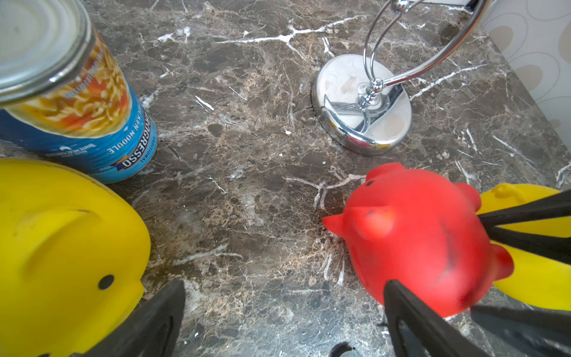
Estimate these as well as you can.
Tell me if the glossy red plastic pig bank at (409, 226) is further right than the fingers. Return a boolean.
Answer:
True
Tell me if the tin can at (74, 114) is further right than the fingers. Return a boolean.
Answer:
False
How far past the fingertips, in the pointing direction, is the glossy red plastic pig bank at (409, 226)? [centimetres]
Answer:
5 cm.
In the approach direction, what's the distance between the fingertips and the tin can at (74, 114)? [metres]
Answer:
0.06 m.
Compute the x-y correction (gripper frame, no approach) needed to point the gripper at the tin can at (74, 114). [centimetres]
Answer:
12 cm left, 7 cm up.
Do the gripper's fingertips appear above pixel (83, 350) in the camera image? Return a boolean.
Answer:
True.
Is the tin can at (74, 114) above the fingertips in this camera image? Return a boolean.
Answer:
True.
